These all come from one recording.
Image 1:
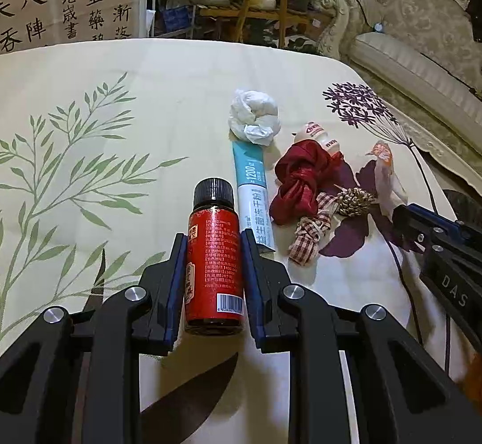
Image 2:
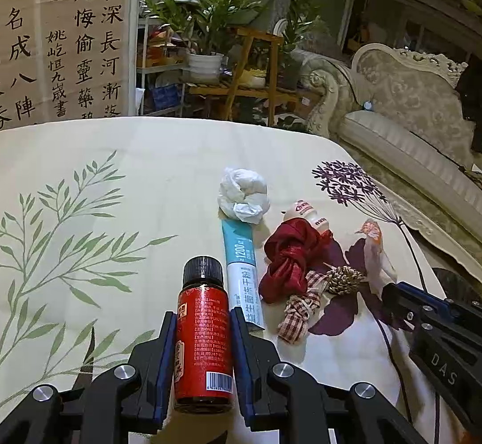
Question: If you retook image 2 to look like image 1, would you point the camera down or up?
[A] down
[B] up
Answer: [A] down

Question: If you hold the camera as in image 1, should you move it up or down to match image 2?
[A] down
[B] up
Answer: [B] up

